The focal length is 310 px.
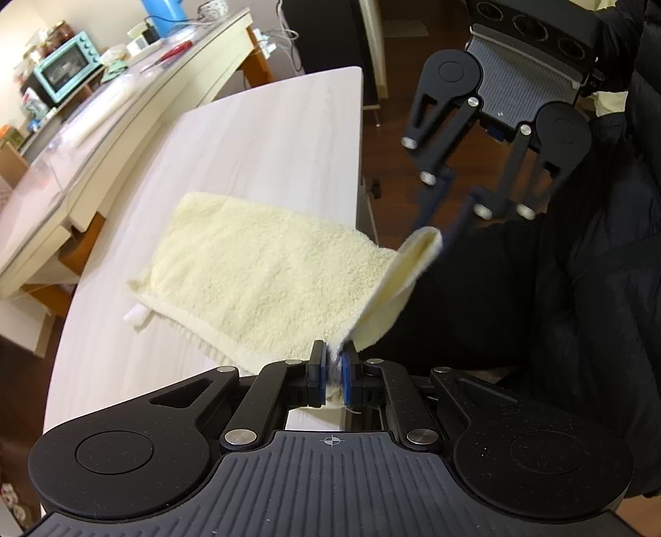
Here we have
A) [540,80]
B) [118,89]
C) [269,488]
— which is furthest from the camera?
[118,89]

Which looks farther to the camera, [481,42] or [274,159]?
[274,159]

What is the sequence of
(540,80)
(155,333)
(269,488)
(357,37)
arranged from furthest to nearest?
1. (357,37)
2. (155,333)
3. (540,80)
4. (269,488)

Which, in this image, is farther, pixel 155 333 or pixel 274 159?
pixel 274 159

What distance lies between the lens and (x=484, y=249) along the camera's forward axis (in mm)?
330

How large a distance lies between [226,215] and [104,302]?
0.187m

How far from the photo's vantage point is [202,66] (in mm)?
572

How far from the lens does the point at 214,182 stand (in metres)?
0.327

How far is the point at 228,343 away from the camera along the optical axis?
0.712 feet

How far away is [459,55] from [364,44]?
1091 millimetres

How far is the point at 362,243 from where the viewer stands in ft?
0.758

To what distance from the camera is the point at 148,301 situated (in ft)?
0.800

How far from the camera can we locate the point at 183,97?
1.740ft

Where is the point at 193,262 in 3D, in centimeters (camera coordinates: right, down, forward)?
(-12.0, -0.8, 25.2)

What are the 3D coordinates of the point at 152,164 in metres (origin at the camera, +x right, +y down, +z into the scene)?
(-0.283, -0.171, 0.408)

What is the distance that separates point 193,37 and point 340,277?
795 millimetres

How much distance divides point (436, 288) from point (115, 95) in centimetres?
61.3

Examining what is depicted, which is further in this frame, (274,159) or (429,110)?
(274,159)

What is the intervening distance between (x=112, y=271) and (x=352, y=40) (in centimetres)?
111.6

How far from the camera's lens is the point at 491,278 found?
315mm

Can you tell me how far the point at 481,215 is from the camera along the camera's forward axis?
0.518ft

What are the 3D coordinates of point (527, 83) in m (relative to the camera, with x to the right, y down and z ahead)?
(0.120, -0.116, 0.134)

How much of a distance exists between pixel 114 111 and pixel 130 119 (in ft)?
0.215
